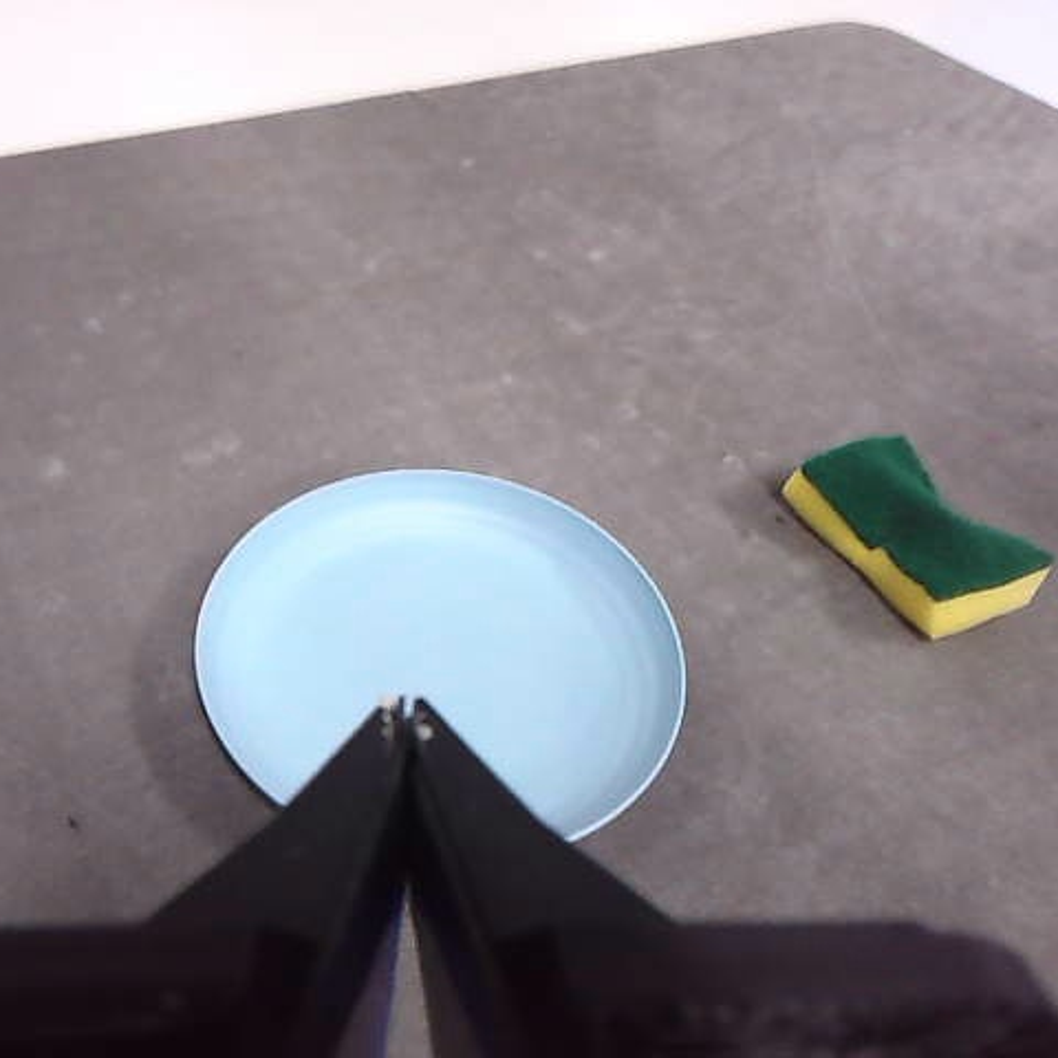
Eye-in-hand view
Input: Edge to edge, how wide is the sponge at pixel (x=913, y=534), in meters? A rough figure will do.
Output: Approximately 0.05 meters.
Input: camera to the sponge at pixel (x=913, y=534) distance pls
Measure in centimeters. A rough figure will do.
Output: Roughly 48 centimeters.
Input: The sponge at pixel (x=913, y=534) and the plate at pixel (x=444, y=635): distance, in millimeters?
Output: They're about 230 millimeters apart.
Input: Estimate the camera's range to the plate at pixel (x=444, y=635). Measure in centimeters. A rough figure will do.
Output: I'd say 44 centimeters.
